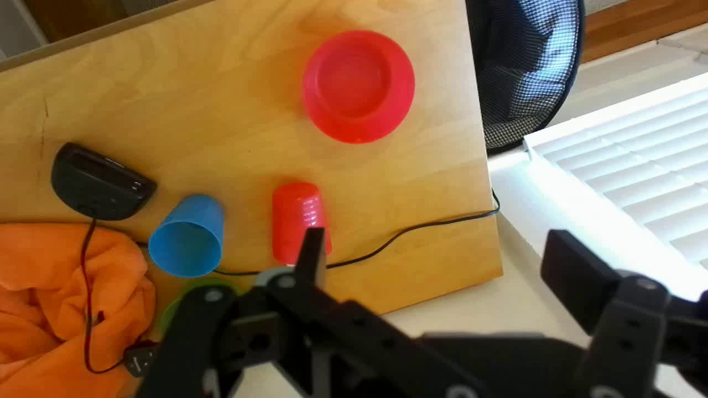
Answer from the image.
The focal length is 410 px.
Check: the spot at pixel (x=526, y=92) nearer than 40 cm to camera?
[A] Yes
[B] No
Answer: [B] No
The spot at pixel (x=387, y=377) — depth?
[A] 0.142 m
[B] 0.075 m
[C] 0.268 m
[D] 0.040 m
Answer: [B] 0.075 m
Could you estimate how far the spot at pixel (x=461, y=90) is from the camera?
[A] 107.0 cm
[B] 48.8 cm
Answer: [B] 48.8 cm
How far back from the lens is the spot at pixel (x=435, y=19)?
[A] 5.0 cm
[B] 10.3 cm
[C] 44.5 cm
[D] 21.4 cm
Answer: [C] 44.5 cm
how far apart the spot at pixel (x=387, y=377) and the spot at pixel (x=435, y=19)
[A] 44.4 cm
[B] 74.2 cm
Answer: [A] 44.4 cm
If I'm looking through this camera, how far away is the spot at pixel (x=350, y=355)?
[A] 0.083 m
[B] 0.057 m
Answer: [A] 0.083 m
